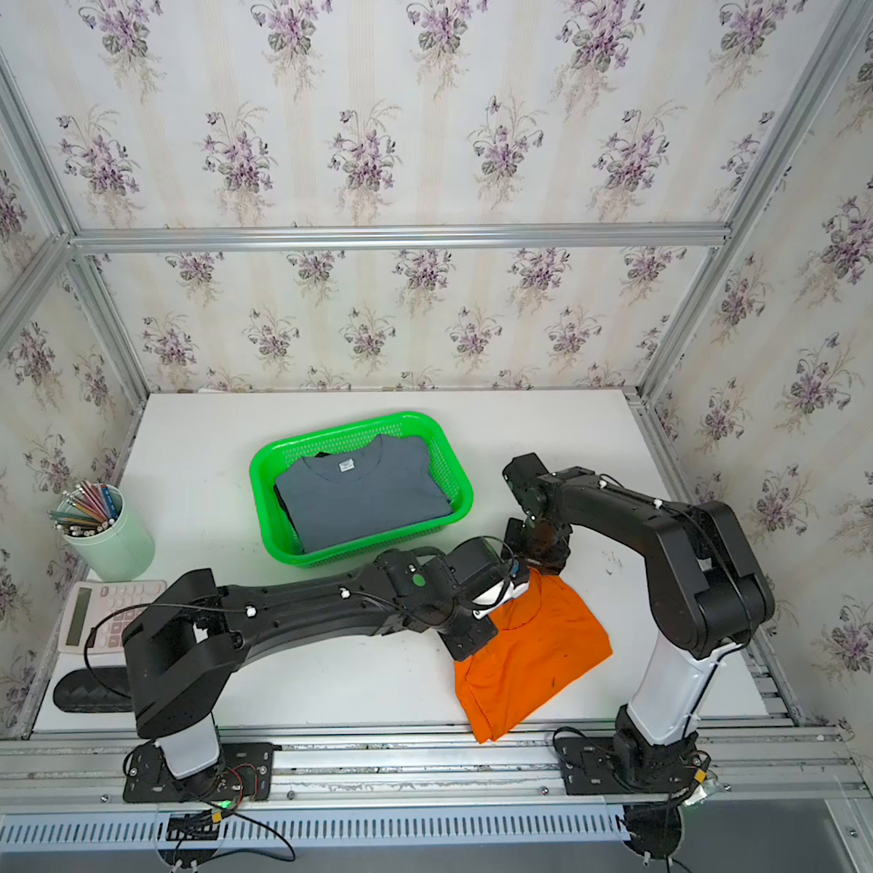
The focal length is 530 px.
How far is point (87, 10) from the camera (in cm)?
73.2
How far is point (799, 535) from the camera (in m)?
0.861
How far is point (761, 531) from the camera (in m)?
0.939
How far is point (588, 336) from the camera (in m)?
1.179
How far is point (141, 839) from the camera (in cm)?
70.6
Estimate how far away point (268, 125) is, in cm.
84.9
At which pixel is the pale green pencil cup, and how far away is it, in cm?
(96, 519), 89.2 cm
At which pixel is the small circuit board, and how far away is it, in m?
(194, 826), 0.730 m
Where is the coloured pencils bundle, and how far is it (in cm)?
(92, 508), 88.3 cm
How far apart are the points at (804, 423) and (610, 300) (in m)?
0.417
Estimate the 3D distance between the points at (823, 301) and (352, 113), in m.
0.786
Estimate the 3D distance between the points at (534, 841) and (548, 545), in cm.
39.2
